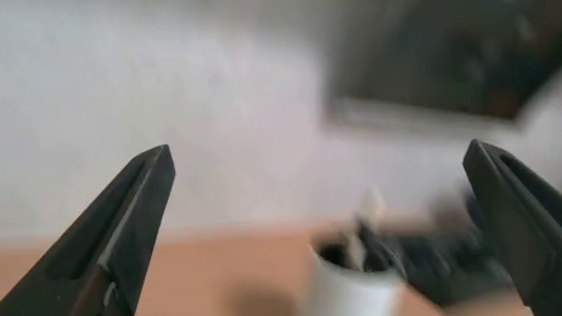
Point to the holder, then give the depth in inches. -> (344, 314), 23 inches
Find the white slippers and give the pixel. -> I don't see any white slippers in this image.
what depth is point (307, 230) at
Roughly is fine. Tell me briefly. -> About 48 inches from the camera.
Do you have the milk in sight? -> no
